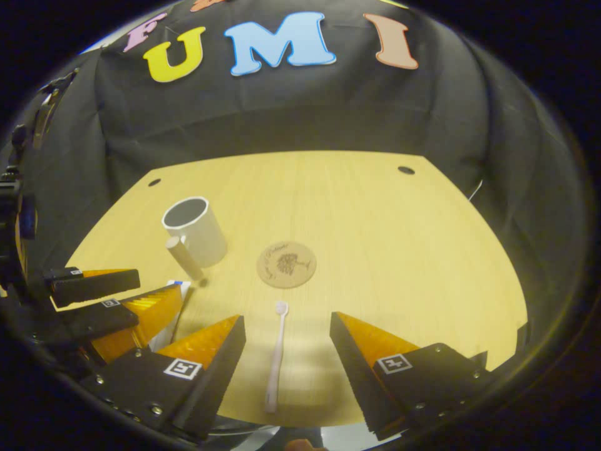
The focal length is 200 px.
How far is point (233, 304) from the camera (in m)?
0.230
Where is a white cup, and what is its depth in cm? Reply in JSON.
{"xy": [202, 233], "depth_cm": 23.7}
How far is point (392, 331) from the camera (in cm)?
18.1
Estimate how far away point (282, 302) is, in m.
0.227
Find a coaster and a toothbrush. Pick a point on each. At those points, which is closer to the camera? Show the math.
Coaster: at (286, 262), depth: about 27.0 cm
Toothbrush: at (277, 361), depth: about 17.0 cm
Comparison: 17.0 < 27.0
Closer to the camera: toothbrush
